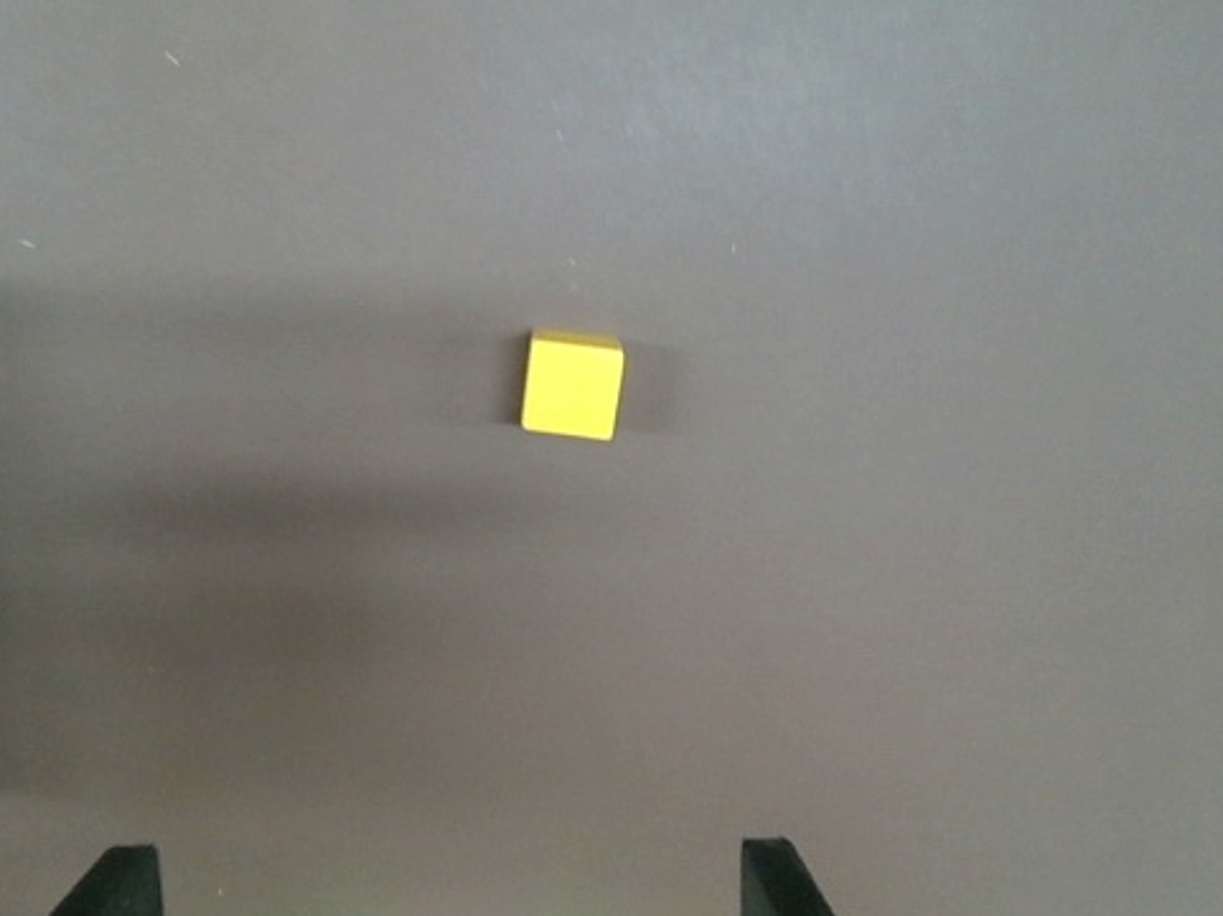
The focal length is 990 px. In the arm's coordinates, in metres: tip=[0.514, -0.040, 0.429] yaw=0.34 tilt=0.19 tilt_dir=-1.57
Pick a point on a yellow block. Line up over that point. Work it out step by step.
Yellow block: pixel (575, 370)
Spot straight below the gripper: (534, 403)
Gap right in the image ~ 0.022 m
Gap up in the image ~ 0.019 m
Image right, in the arm's axes = (cos(yaw), sin(yaw)) = (cos(0.34), sin(0.34)) = (0.943, 0.333)
Image up, in the arm's axes = (-sin(yaw), cos(yaw)) = (-0.333, 0.943)
Move = gap right * image right + gap up * image up = 0.022 * (0.943, 0.333) + 0.019 * (-0.333, 0.943) = (0.014, 0.025) m
New position = tip + move = (0.514, -0.040) + (0.014, 0.025) = (0.528, -0.015) m
Length of the move = sqrt(0.014**2 + 0.025**2) = 0.029 m
Already lined up (within 0.02 m)? 0.029 >= 0.02, so no
